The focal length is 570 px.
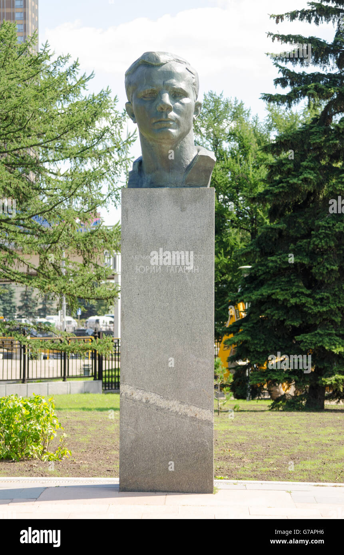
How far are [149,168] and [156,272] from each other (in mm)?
1196

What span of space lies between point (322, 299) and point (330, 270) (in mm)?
729

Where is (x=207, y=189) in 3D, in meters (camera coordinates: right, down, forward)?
(0.35, -0.87, 5.66)

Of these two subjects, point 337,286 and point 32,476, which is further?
point 337,286

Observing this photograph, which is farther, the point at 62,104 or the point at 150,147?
the point at 62,104

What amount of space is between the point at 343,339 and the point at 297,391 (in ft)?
6.40

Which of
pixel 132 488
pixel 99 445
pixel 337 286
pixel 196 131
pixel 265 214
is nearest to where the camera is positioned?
pixel 132 488

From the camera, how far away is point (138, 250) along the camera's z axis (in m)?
5.69

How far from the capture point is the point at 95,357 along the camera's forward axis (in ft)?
58.1

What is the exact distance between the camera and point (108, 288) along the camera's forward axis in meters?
14.6

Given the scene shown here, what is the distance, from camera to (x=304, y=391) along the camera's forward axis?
14469mm

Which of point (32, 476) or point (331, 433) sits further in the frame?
point (331, 433)

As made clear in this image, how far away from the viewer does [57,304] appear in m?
15.5

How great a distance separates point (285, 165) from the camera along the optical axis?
14258mm

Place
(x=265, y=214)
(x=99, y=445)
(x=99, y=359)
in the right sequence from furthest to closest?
1. (x=265, y=214)
2. (x=99, y=359)
3. (x=99, y=445)

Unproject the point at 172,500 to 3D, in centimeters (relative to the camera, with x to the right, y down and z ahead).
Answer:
(1, 204, 523)

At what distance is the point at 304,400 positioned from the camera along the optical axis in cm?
1367

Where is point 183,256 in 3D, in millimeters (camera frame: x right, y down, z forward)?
(114, -210, 5641)

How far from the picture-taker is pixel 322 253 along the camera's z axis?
13953 mm

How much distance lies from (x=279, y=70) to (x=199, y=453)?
12.5 meters

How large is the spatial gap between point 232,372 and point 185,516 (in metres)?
12.7

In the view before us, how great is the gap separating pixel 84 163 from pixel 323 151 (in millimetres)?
6019

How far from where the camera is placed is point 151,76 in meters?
5.73
